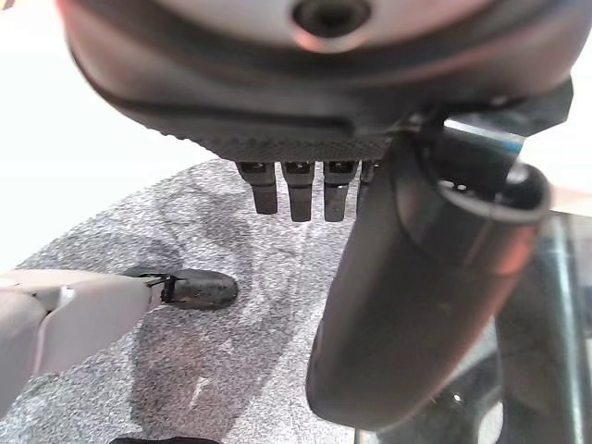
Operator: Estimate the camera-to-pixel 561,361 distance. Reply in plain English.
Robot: Maybe 10.7 in.
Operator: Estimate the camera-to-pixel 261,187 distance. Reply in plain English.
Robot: Maybe 5.9 in.
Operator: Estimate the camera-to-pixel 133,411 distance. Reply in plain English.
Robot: Maybe 17.8 in.
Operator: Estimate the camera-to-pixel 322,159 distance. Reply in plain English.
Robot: Maybe 3.4 in.
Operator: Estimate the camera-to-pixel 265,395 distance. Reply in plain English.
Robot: Maybe 19.9 in.
